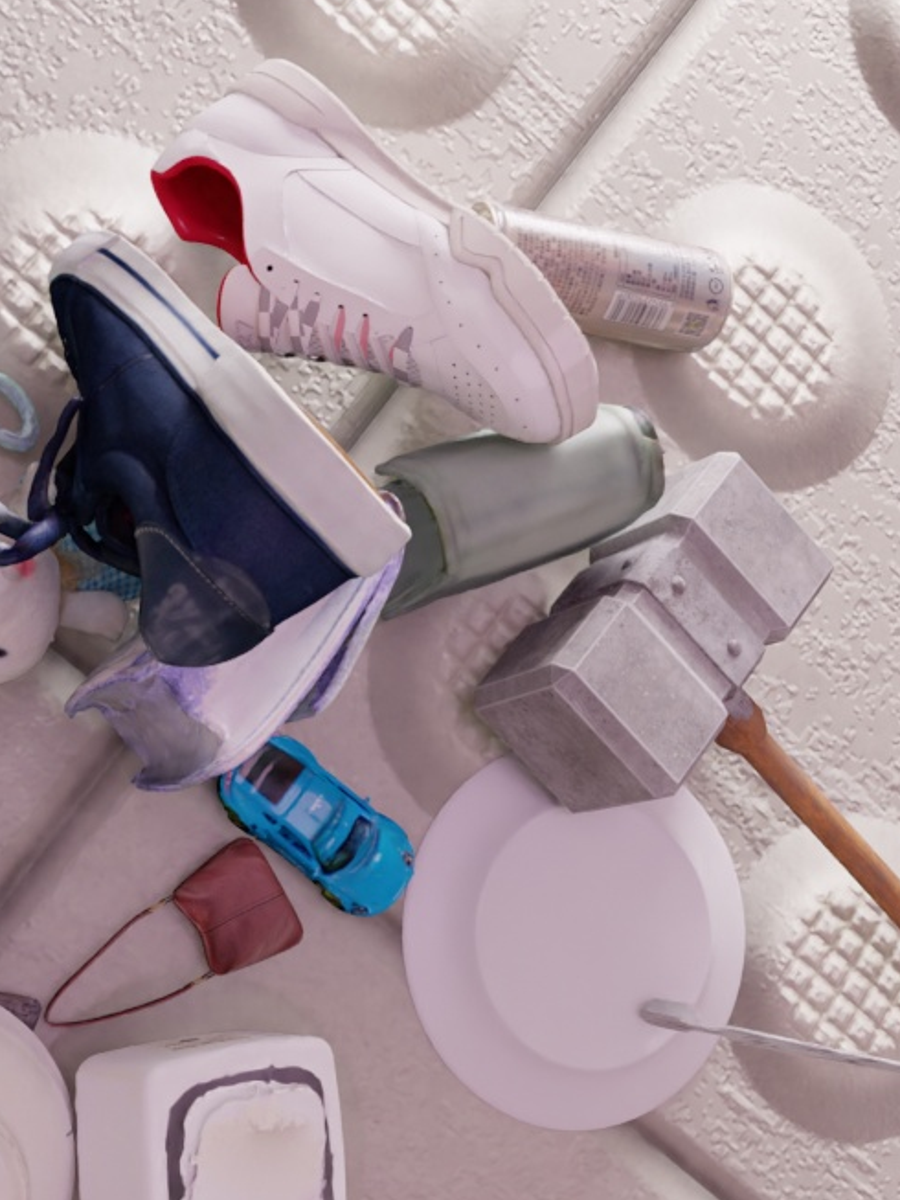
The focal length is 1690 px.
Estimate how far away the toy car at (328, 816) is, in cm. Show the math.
Edges: (240, 766), (399, 899)
True size across the view ≈ 9.5 cm
Apparent size = √((399 - 240)² + (899 - 766)²) = 207 px
Depth = focal length · true size / apparent size = 1690 · 9.5 / 207 = 77.6 cm
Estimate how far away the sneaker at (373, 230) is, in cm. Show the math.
Edges: (184, 128), (562, 441)
True size across the view ≈ 21.6 cm
Apparent size = √((562 - 184)² + (441 - 128)²) = 491 px
Depth = focal length · true size / apparent size = 1690 · 21.6 / 491 = 74.3 cm
